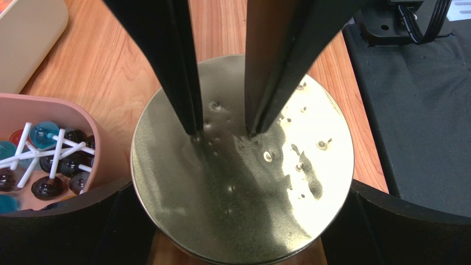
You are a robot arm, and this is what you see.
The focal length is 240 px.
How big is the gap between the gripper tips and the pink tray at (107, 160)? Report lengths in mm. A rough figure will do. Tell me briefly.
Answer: My estimate: 72 millimeters.
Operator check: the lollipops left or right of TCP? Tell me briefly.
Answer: Going by the photo, left.
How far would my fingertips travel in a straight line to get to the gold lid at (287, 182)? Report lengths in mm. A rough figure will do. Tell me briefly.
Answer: The fingertips are 71 millimeters from the gold lid.
